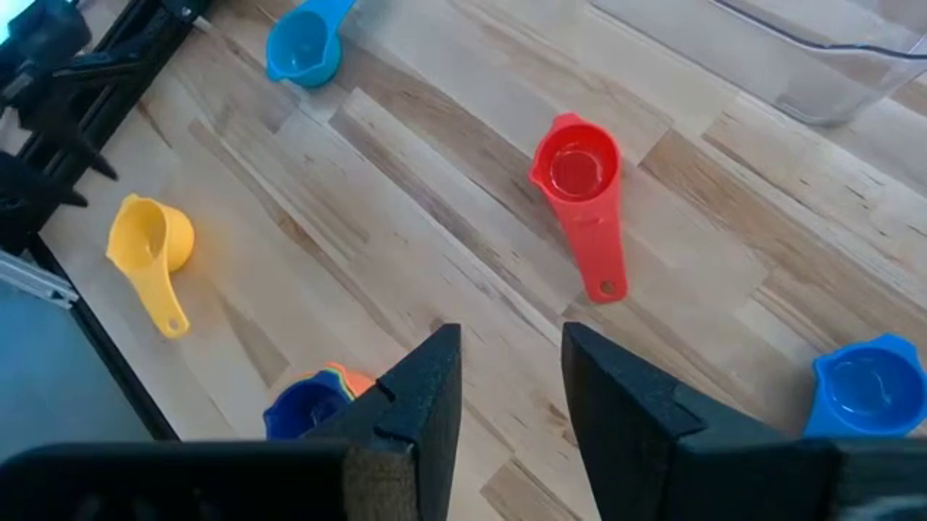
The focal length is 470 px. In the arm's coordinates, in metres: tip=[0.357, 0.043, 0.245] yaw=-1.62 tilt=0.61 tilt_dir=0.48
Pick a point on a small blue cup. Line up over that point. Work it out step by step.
Small blue cup: pixel (865, 384)
Where the gripper would land: (602, 340)
Error right in the image ≈ 0.155 m
Error up in the image ≈ -0.026 m
Image right, in the arm's axes = (cos(yaw), sin(yaw)) = (cos(-1.62), sin(-1.62)) = (-0.049, -0.999)
Image up, in the arm's axes = (-sin(yaw), cos(yaw)) = (0.999, -0.049)
Move = error right · image right + error up · image up = 0.155 · (-0.049, -0.999) + (-0.026) · (0.999, -0.049) = (-0.034, -0.154) m
New position = tip + move = (0.357, 0.043) + (-0.034, -0.154) = (0.323, -0.111) m
Length of the move = √((-0.034)² + (-0.154)²) = 0.158 m
Already lined up (within 0.02 m)? 0.158 ≥ 0.02, so no
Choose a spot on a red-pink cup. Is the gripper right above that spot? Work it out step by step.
Red-pink cup: pixel (581, 196)
Where the gripper would land: (602, 340)
Error right in the image ≈ -0.010 m
Error up in the image ≈ 0.107 m
Image right, in the arm's axes = (cos(yaw), sin(yaw)) = (cos(-1.62), sin(-1.62)) = (-0.049, -0.999)
Image up, in the arm's axes = (-sin(yaw), cos(yaw)) = (0.999, -0.049)
Move = error right · image right + error up · image up = -0.010 · (-0.049, -0.999) + 0.107 · (0.999, -0.049) = (0.107, 0.005) m
New position = tip + move = (0.357, 0.043) + (0.107, 0.005) = (0.464, 0.048) m
Length of the move = √(0.107² + 0.005²) = 0.107 m
Lined up (within 0.02 m)? 0.107 ≥ 0.02, so no
